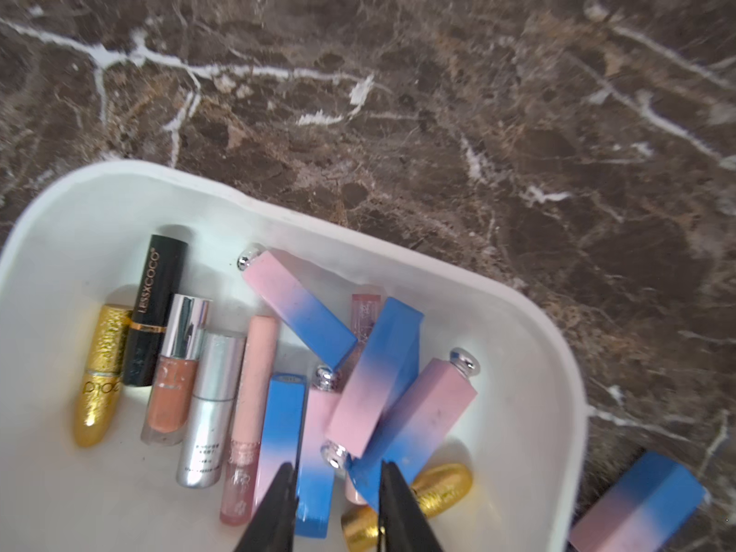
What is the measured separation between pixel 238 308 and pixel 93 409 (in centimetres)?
9.0

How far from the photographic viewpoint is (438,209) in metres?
0.20

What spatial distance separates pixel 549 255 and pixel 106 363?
26.6cm

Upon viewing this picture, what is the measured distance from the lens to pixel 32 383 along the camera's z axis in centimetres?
13.2

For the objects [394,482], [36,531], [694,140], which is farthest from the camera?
[694,140]

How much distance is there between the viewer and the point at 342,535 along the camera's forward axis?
17.1 cm

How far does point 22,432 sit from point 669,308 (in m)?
0.36

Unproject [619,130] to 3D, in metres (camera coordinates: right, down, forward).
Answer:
(0.160, -0.087, 0.218)

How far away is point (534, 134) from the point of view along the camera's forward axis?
212 millimetres

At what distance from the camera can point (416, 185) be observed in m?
0.20

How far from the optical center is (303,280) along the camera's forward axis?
0.18 m

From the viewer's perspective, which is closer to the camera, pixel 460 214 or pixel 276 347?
pixel 276 347

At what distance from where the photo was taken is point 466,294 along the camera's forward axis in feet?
0.46

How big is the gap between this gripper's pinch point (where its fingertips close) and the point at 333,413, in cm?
7.1

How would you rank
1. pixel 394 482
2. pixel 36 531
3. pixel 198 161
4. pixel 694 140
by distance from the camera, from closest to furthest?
pixel 394 482
pixel 36 531
pixel 198 161
pixel 694 140

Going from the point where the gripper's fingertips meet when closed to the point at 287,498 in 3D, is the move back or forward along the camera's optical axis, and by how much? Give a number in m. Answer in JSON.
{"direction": "back", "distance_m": 0.020}

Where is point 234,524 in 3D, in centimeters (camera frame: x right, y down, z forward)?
(-7.2, 12.5, 15.9)

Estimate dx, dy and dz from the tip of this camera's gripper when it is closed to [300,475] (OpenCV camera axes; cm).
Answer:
(-2.6, 4.6, 6.4)

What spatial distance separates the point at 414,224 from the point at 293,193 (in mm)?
79

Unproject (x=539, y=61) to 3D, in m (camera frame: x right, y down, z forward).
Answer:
(0.112, -0.132, 0.218)

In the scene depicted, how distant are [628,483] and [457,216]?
170 millimetres

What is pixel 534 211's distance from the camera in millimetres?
207

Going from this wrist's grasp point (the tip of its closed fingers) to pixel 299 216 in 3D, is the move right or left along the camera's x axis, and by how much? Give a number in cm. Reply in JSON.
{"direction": "left", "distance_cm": 1.9}

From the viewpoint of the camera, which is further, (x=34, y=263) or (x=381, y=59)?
(x=381, y=59)

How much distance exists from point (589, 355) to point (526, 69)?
0.572 feet

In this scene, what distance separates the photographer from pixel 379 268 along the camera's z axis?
0.15 metres

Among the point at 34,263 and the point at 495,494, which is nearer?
the point at 34,263
